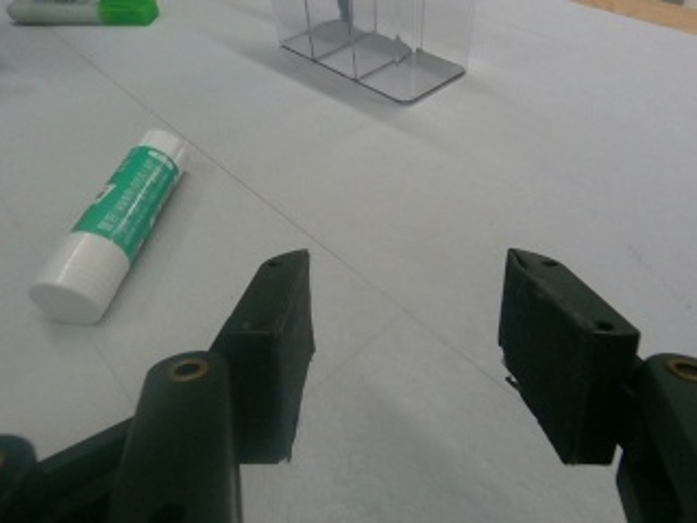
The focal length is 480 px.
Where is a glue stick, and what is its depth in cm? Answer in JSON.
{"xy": [72, 290], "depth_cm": 16.5}
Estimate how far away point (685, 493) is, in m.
0.054
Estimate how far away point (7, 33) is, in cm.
37.6
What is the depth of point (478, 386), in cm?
15.7
